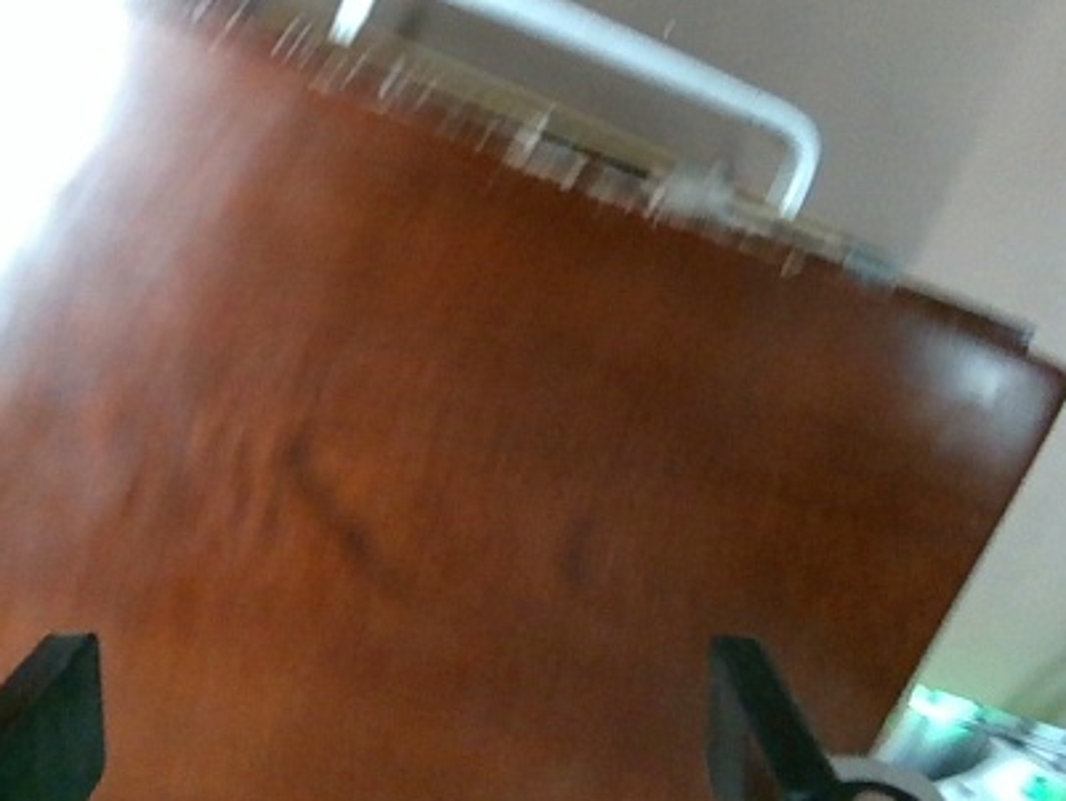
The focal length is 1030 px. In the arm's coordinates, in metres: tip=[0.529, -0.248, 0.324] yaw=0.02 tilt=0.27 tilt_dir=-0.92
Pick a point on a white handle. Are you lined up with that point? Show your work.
White handle: pixel (583, 27)
Spot straight below the gripper: (359, 370)
Offset right in the picture ≈ 0.120 m
Offset up in the picture ≈ 0.073 m
Picture right, in the arm's axes = (cos(yaw), sin(yaw)) = (cos(0.02), sin(0.02)) = (1.000, 0.020)
Picture up, in the arm's axes = (-sin(yaw), cos(yaw)) = (-0.020, 1.000)
Move = offset right · picture right + offset up · picture up = 0.120 · (1.000, 0.020) + 0.073 · (-0.020, 1.000) = (0.119, 0.075) m
Goal = tip + move = (0.529, -0.248) + (0.119, 0.075) = (0.648, -0.173) m
Distance to move = √(0.119² + 0.075²) = 0.141 m
Lined up (within 0.02 m)? 0.141 ≥ 0.02, so no
